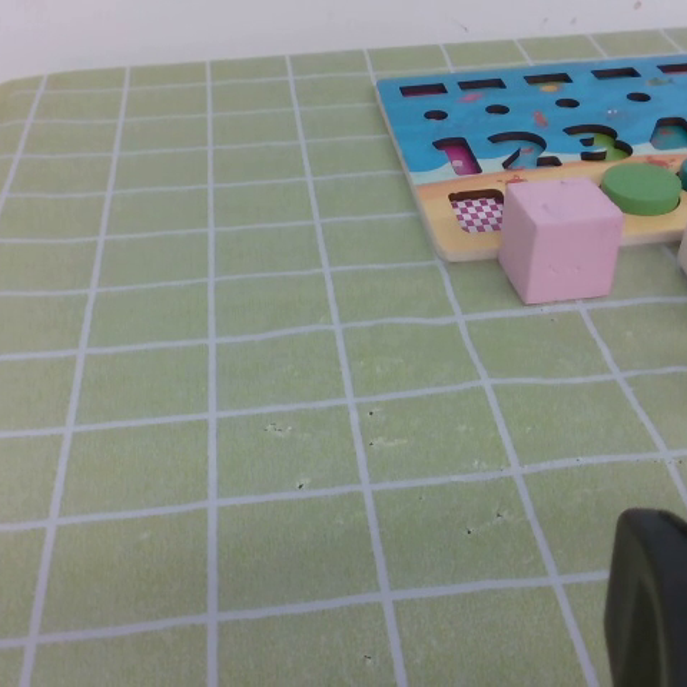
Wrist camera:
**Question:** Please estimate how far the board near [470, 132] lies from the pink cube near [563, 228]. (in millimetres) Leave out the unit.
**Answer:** 147

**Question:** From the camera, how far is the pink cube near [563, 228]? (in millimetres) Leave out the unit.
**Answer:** 326

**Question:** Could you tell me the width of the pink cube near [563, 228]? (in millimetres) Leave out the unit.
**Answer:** 48

